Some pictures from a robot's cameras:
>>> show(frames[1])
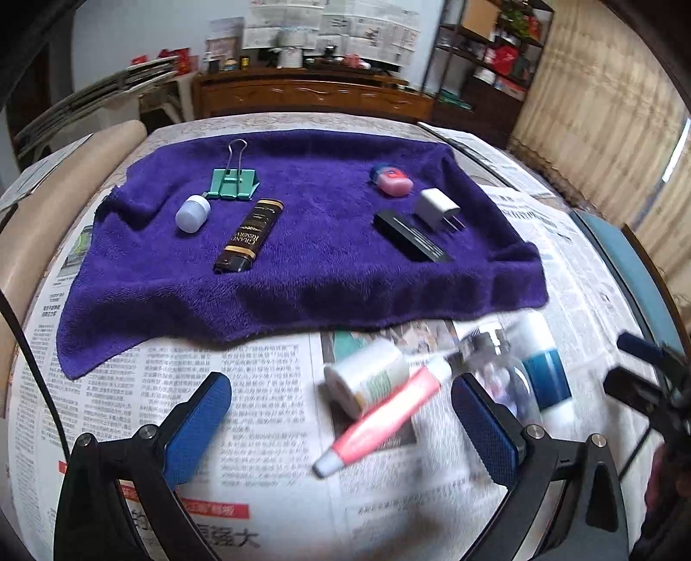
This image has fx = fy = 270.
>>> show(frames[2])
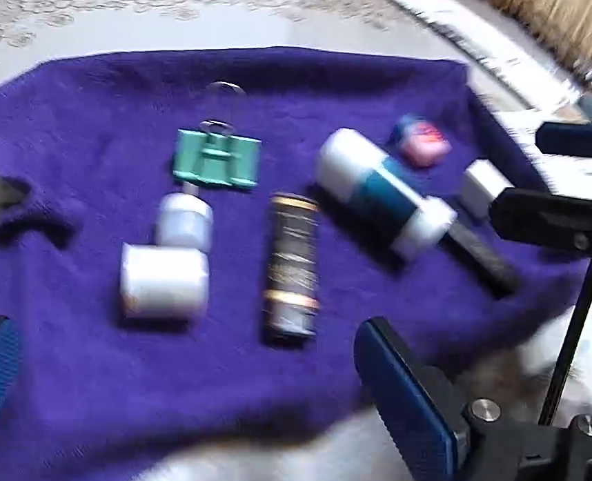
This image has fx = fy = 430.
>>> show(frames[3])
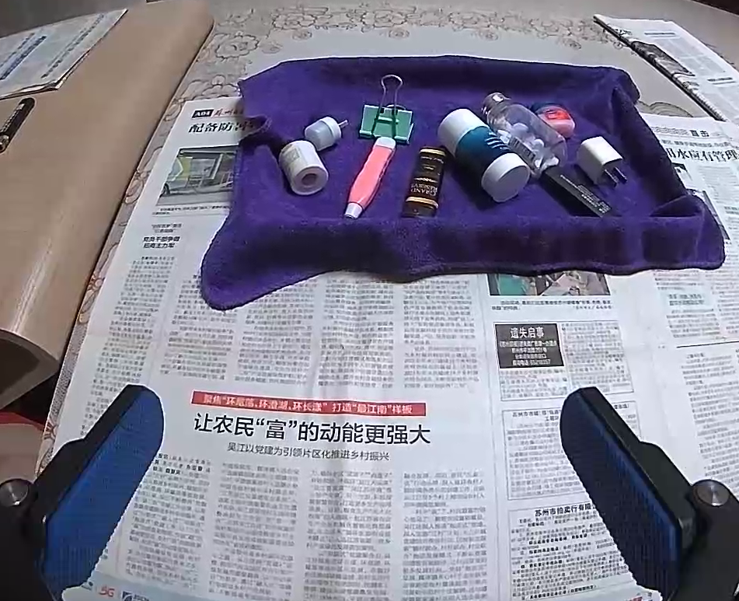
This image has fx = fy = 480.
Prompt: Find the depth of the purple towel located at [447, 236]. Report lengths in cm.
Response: 29.1 cm.

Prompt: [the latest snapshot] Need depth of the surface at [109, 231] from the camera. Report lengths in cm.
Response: 33.8 cm.

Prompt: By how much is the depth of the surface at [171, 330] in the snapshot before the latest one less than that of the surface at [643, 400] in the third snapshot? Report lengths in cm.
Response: 8.7 cm.

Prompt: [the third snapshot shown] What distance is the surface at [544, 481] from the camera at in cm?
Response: 23.7 cm.

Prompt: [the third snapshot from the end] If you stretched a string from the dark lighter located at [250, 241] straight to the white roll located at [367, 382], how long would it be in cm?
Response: 11.5 cm.

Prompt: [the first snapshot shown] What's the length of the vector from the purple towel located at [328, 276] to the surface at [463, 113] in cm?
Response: 254.7 cm.

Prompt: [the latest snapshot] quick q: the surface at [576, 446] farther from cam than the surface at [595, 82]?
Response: No.

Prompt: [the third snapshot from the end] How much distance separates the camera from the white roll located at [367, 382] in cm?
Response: 10.8 cm.

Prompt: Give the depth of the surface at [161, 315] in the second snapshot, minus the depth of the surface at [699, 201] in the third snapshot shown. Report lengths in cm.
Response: -13.0 cm.

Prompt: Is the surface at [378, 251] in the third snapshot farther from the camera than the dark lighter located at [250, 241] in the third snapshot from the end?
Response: Yes.

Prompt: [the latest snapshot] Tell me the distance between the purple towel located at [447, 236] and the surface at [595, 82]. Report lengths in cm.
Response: 26.6 cm.

